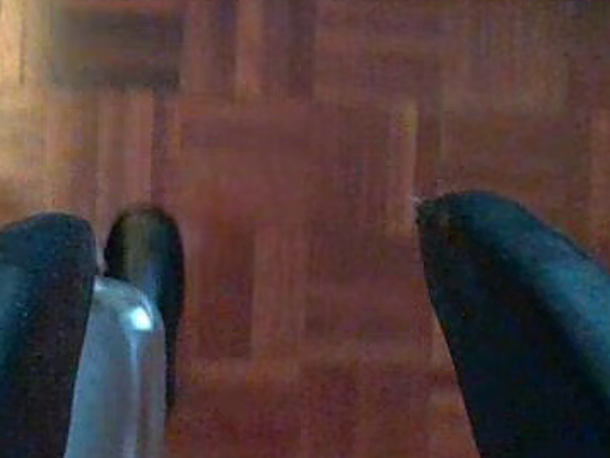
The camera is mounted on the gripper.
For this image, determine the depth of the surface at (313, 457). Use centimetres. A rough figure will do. 71 centimetres
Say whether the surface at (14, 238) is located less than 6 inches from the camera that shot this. yes
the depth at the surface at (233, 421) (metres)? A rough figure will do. 0.70 metres
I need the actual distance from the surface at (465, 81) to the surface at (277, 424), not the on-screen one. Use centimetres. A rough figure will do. 40 centimetres
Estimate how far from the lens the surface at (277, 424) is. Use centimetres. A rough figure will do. 70 centimetres
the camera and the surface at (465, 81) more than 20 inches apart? yes
